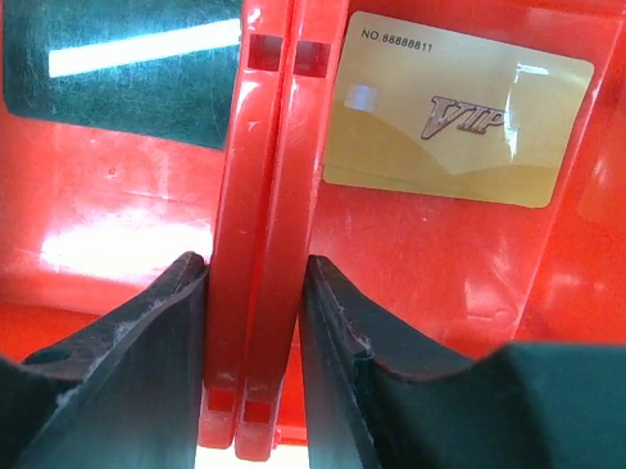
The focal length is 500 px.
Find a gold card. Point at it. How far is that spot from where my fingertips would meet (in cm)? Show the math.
Where the fingertips would meet: at (255, 265), depth ≈ 14.9 cm
Gold card: at (443, 113), depth ≈ 18.3 cm
Ahead = object depth - fingertip depth = 18.3 - 14.9 = 3.4 cm
Right of the fingertips ≈ 6.8 cm
Down from the fingertips ≈ -5.2 cm
Total distance = √(ahead² + right² + down²) = √(3.4² + 6.8² + (-5.2)²) = 9.2 cm
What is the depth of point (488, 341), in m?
0.215
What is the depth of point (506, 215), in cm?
19.6
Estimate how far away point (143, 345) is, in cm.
7.4
